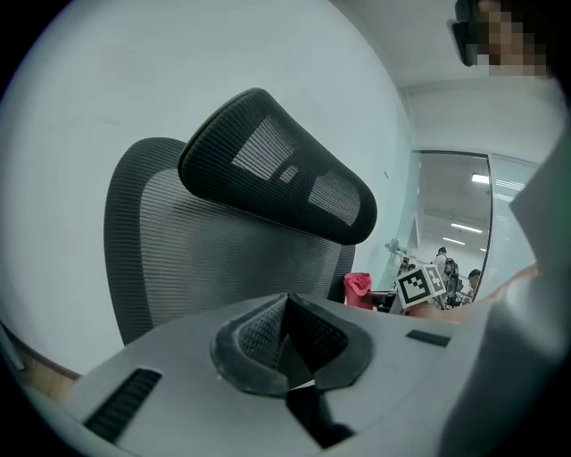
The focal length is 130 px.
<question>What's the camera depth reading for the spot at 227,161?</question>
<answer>I'd say 11.9 cm.</answer>
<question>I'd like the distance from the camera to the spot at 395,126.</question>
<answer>It's 73.5 cm away.</answer>
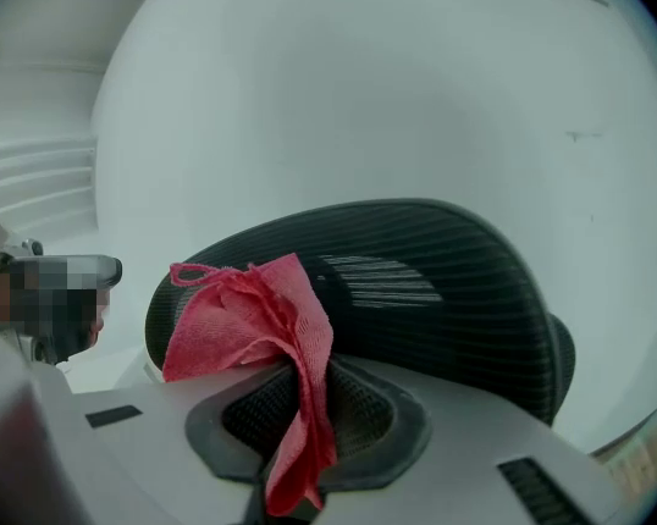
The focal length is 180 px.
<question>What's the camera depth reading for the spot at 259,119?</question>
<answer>I'd say 21.3 cm.</answer>
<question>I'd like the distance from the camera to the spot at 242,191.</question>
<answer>It's 25.5 cm away.</answer>
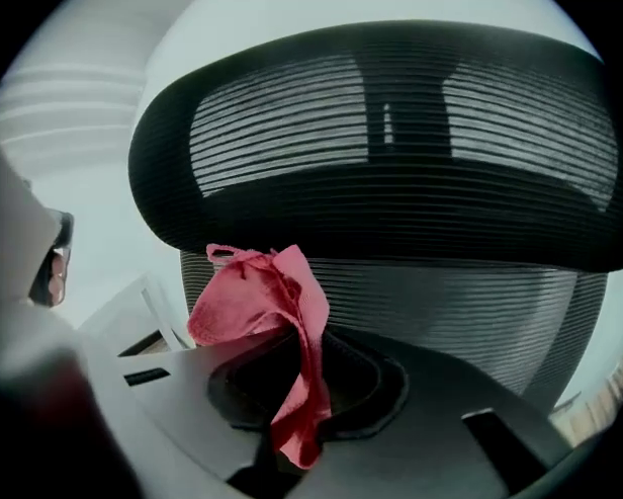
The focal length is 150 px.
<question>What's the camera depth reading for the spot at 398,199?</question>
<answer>I'd say 6.5 cm.</answer>
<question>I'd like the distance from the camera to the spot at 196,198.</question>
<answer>It's 8.4 cm away.</answer>
